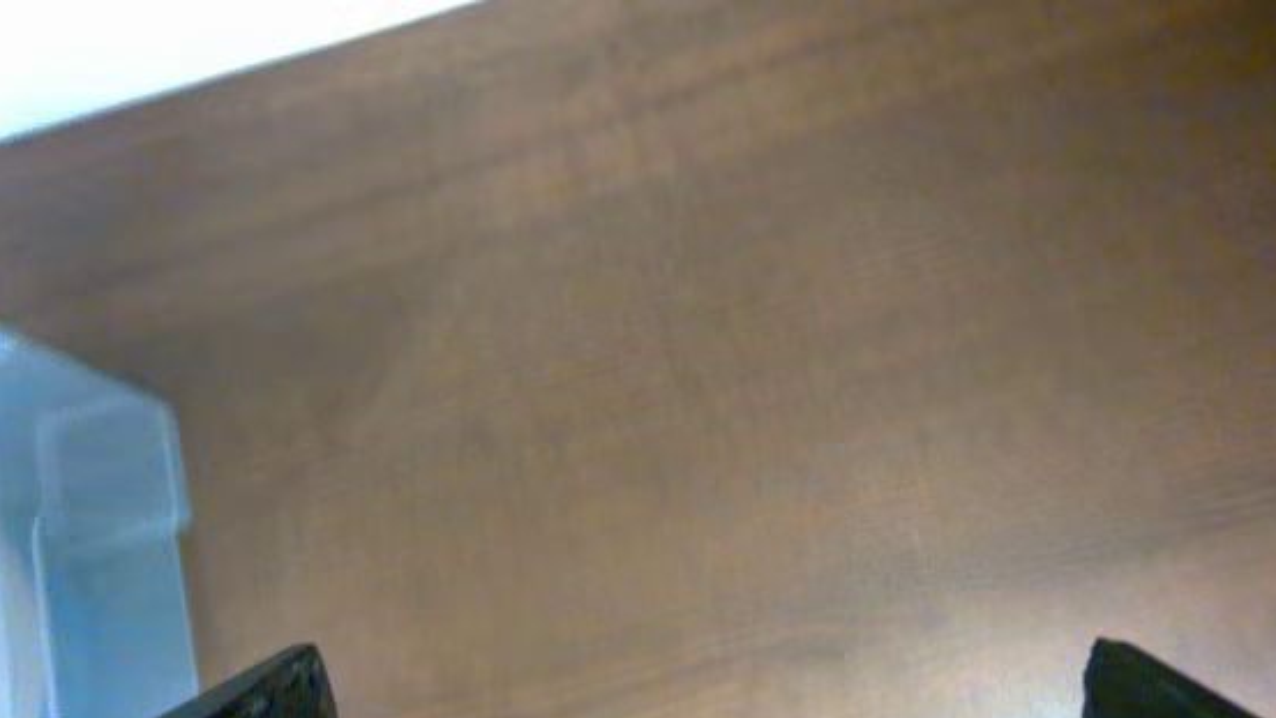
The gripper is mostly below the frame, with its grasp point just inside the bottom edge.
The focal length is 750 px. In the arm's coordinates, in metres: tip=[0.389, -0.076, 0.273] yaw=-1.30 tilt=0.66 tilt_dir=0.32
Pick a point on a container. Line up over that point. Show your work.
Container: pixel (74, 497)
Going straight down, the gripper lands at: (712, 616)
Offset right in the picture ≈ -0.336 m
Offset up in the picture ≈ 0.056 m
Picture right, in the arm's axes = (cos(yaw), sin(yaw)) = (cos(-1.30), sin(-1.30)) = (0.267, -0.964)
Picture up, in the arm's axes = (-sin(yaw), cos(yaw)) = (0.964, 0.267)
Move = offset right · picture right + offset up · picture up = -0.336 · (0.267, -0.964) + 0.056 · (0.964, 0.267) = (-0.036, 0.339) m
Goal = tip + move = (0.389, -0.076) + (-0.036, 0.339) = (0.353, 0.263) m
Distance to move = √((-0.036)² + 0.339²) = 0.341 m
Lined up already (within 0.02 m)? 0.341 ≥ 0.02, so no
